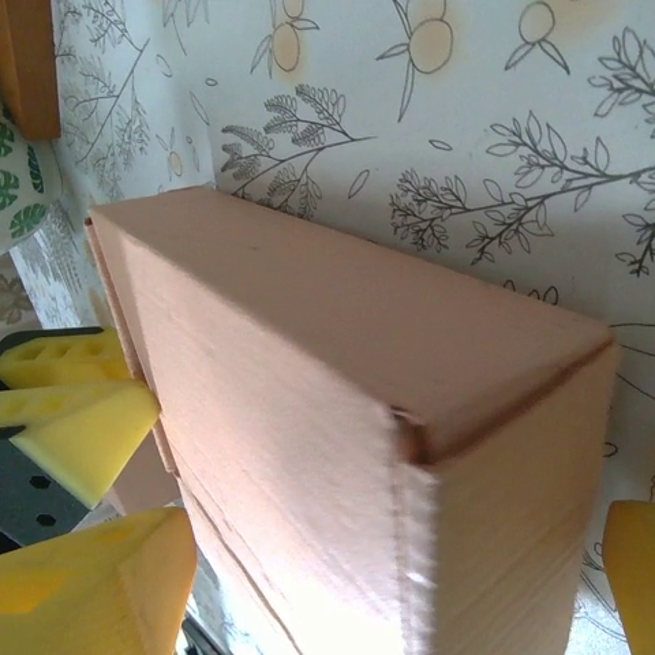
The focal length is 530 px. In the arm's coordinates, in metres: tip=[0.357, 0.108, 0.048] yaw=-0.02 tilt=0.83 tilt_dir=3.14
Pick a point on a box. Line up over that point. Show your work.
Box: pixel (360, 410)
Spot straight below the gripper: (399, 530)
Offset right in the image ~ 0.002 m
Offset up in the image ~ 0.031 m
Image right, in the arm's axes = (cos(yaw), sin(yaw)) = (cos(-0.02), sin(-0.02)) = (1.000, -0.020)
Image up, in the arm's axes = (-sin(yaw), cos(yaw)) = (0.020, 1.000)
Move = offset right * image right + offset up * image up = 0.002 * (1.000, -0.020) + 0.031 * (0.020, 1.000) = (0.003, 0.031) m
Target = tip + move = (0.357, 0.108) + (0.003, 0.031) = (0.360, 0.139) m
Distance to move = sqrt(0.003**2 + 0.031**2) = 0.031 m
Already lined up (within 0.02 m)? 0.031 >= 0.02, so no
